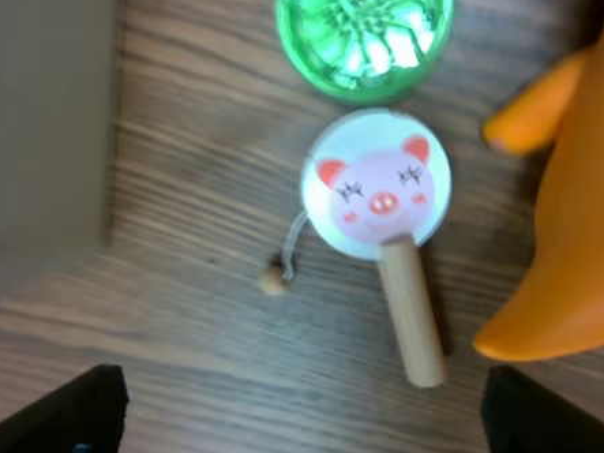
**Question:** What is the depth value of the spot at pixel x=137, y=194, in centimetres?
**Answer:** 18.3 centimetres

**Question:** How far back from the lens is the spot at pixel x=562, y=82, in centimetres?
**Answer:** 12.7 centimetres

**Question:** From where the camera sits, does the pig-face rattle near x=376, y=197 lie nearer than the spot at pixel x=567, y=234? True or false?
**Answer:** false

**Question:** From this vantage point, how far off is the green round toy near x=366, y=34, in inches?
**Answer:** 5.1 inches

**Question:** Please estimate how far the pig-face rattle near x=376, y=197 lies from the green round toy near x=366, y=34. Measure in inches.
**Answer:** 1.9 inches

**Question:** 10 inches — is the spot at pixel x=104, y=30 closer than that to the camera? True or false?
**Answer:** true

